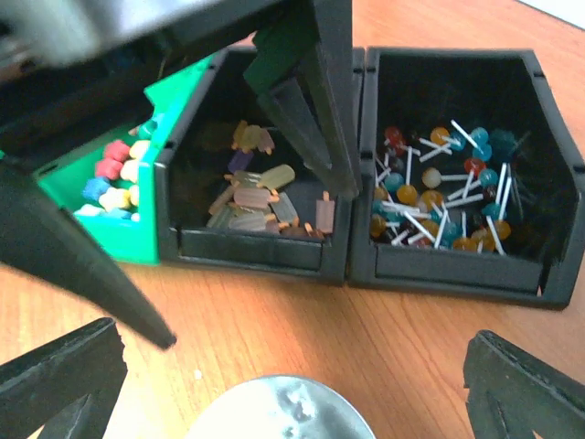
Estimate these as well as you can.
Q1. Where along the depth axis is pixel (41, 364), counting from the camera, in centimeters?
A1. Somewhere near 6.8 centimeters.

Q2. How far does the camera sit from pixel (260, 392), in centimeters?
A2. Close to 14.8 centimeters.

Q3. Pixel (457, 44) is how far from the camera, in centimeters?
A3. 41.8 centimeters from the camera.

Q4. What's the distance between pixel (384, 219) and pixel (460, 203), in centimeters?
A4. Around 6.2 centimeters, point to point.

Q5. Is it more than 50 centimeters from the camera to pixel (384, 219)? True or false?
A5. false

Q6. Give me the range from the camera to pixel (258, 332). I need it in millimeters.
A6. It's 229 millimeters away.

